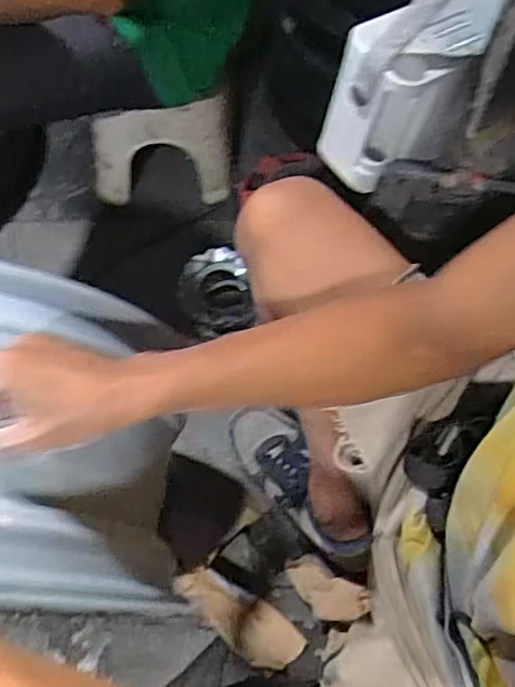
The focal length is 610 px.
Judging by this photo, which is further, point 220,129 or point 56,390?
point 220,129

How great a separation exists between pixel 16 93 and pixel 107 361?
400 mm

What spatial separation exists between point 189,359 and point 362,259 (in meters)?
0.211

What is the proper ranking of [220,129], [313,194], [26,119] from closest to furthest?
[313,194], [26,119], [220,129]

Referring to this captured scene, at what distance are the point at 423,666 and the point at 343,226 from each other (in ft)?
1.189

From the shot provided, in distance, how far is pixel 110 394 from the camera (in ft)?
1.315

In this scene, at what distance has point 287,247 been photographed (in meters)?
0.558

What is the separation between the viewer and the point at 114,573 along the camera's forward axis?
0.463 meters

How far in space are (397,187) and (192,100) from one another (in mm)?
344

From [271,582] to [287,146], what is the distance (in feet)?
2.490

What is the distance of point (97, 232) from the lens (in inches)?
38.69

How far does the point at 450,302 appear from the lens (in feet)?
1.310

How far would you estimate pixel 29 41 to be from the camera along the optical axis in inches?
23.78

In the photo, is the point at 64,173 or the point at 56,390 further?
the point at 64,173

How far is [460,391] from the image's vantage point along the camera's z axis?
0.542 meters

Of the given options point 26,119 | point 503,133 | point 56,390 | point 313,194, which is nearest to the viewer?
point 56,390

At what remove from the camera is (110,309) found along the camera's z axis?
1.704 ft

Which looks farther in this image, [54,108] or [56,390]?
[54,108]

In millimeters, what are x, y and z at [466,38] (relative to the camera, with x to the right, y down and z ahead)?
(208, -305, 619)

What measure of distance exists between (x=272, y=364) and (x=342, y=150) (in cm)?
35.2

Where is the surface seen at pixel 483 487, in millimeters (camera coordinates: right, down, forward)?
(137, 88, 379)

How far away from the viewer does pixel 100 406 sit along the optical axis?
39.8 centimetres

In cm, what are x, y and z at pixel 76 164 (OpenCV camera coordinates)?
(-31.1, -30.6, 102.9)
